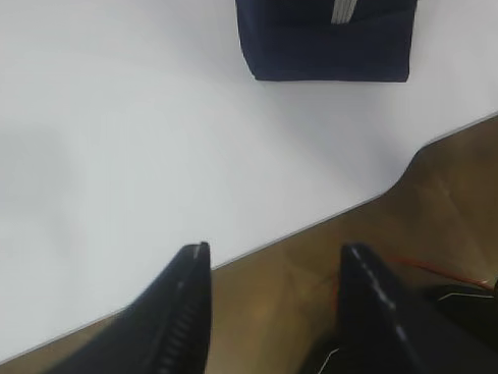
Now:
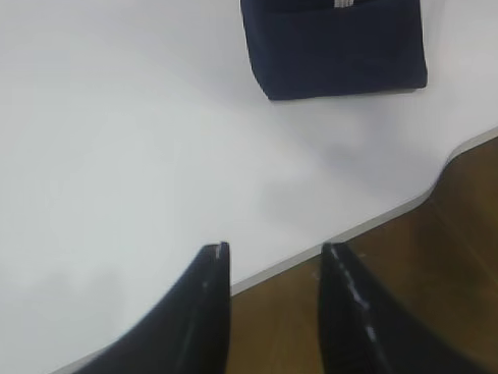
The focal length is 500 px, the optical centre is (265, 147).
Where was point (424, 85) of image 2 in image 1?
[405, 80]
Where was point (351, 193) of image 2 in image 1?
[328, 183]
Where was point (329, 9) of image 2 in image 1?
[326, 25]
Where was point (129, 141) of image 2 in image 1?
[120, 113]
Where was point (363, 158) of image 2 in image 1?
[341, 149]
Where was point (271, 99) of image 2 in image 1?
[258, 79]
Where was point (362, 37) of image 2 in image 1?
[354, 44]
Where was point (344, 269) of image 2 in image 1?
on the gripper
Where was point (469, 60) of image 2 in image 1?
[451, 49]
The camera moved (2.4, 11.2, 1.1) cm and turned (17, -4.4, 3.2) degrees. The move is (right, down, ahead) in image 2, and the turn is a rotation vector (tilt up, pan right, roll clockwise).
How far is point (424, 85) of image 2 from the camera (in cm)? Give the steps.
In image 1: (405, 80)
Lens distortion: small
With the camera's turn undone = (405, 80) rotated by (-17, 4.4, -3.2) degrees = (448, 221)
Disparity in y = 221 - 85 = 136 px
Pixels from centre = 221 - 147 = 74 px
Depth = (focal length * move down - pixels from centre * move ahead) / disparity = (500 * 11.2 - 74 * 1.1) / 136 = (5600 - 81.4) / 136 = 5518.6 / 136 = 40.6 cm
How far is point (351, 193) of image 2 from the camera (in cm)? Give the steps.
In image 1: (328, 183)
Lens distortion: small
With the camera's turn undone = (328, 183) rotated by (-17, 4.4, -3.2) degrees = (380, 337)
Disparity in y = 337 - 193 = 144 px
Pixels from centre = 337 - 147 = 190 px
Depth = (focal length * move down - pixels from centre * move ahead) / disparity = (500 * 11.2 - 190 * 1.1) / 144 = (5600 - 209) / 144 = 5391 / 144 = 37.4 cm
